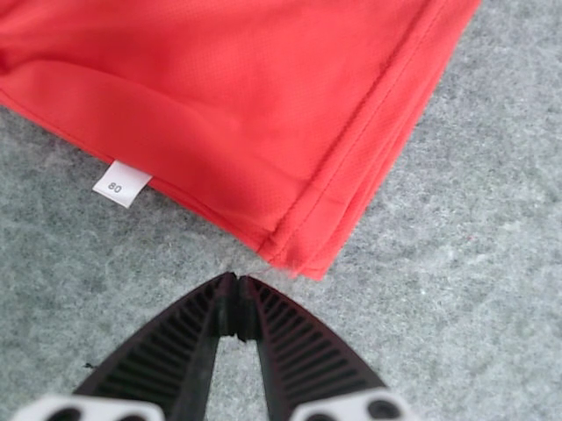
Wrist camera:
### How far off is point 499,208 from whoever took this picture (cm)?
about 17.5 centimeters

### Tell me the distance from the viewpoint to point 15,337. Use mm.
about 172 millimeters

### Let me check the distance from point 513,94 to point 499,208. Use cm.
about 5.1 centimeters

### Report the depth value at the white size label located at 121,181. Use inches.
about 6.5 inches

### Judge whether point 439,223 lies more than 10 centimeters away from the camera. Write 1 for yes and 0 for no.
1

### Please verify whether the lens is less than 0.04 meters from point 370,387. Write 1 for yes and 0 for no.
0

